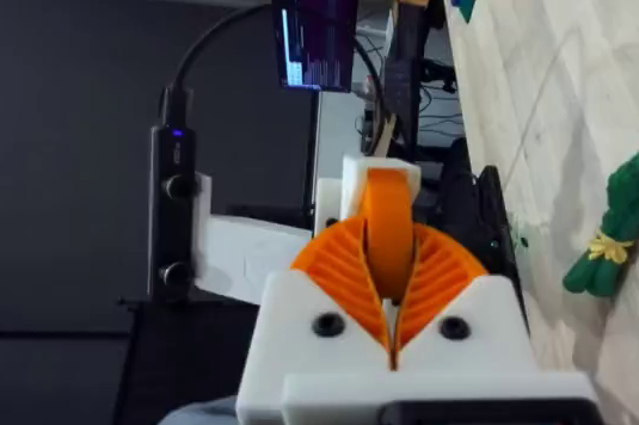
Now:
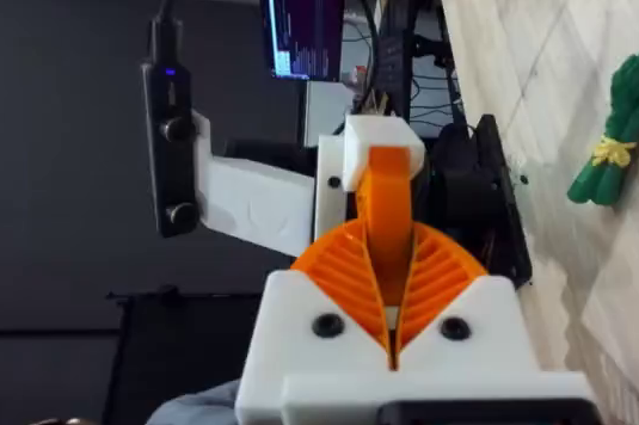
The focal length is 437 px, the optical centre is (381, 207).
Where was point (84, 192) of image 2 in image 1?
[97, 197]
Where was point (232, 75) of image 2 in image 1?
[244, 82]
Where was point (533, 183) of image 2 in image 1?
[533, 247]
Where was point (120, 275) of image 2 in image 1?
[130, 280]
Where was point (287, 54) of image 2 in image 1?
[299, 65]
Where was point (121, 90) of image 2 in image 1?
[135, 96]
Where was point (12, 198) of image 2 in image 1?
[28, 202]
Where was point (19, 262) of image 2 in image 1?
[33, 265]
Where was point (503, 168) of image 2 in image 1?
[504, 226]
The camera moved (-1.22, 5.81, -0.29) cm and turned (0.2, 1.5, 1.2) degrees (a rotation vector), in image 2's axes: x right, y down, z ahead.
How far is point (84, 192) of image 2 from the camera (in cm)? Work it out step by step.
Same point in image 1: (97, 197)
Lens distortion: small
Corrected for the turn = (97, 197) rotated by (-0.2, -1.5, -1.2) degrees = (80, 205)
Shift in y = 205 - 192 = 13 px
Pixels from centre = 205 - 207 = -2 px
Depth = (focal length · move down - pixels from centre · move ahead) / shift = (437 · 5.81 - (-2) · (-0.29)) / 13 = (2538.97 - 0.58) / 13 = 2538.39 / 13 = 195.3 cm
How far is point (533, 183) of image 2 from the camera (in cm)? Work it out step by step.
Same point in image 1: (533, 247)
Lens distortion: small
Corrected for the turn = (533, 247) rotated by (-0.2, -1.5, -1.2) degrees = (521, 245)
Shift in y = 245 - 183 = 62 px
Pixels from centre = 245 - 207 = 38 px
Depth = (focal length · move down - pixels from centre · move ahead) / shift = (437 · 5.81 - 38 · (-0.29)) / 62 = (2538.97 - (-11.02)) / 62 = 2549.99 / 62 = 41.1 cm
